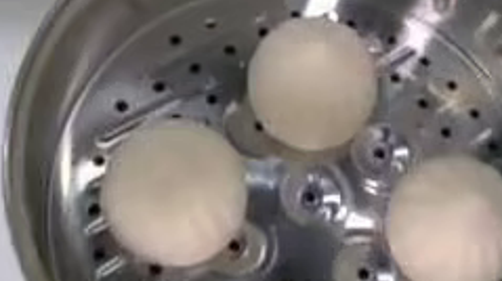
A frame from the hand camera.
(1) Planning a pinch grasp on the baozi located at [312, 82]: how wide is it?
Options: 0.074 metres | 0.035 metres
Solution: 0.074 metres
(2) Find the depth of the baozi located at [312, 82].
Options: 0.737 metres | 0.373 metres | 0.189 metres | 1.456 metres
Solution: 0.373 metres
